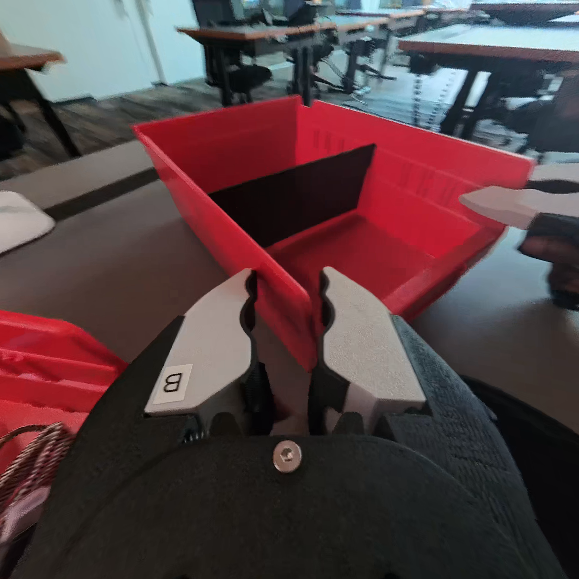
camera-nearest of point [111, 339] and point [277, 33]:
point [111, 339]
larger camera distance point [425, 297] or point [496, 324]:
point [496, 324]
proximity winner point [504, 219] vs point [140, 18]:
point [504, 219]
